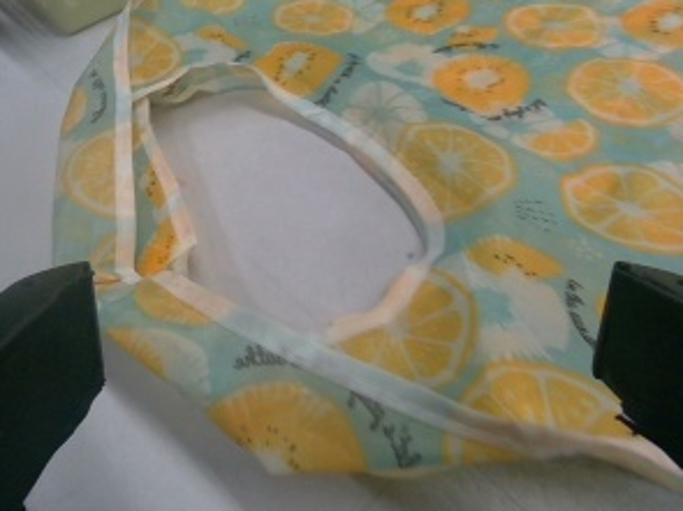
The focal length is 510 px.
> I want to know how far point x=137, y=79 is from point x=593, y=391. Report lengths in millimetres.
The distance from point x=137, y=79 to point x=593, y=391 is 233 millimetres.
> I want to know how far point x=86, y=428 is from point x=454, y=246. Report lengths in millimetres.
The distance from point x=86, y=428 to point x=454, y=246 is 140 millimetres.
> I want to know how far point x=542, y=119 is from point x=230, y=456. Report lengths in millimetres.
The distance from point x=542, y=119 to point x=230, y=456 is 193 millimetres.
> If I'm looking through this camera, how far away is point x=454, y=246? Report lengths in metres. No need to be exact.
From the lens, point x=454, y=246 is about 0.18 metres away.
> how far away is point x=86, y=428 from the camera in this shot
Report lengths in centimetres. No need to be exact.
Looking through the camera, point x=86, y=428 is about 16 centimetres away.
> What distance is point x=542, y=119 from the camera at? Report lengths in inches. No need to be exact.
Relative to the camera, point x=542, y=119 sits at a depth of 9 inches.
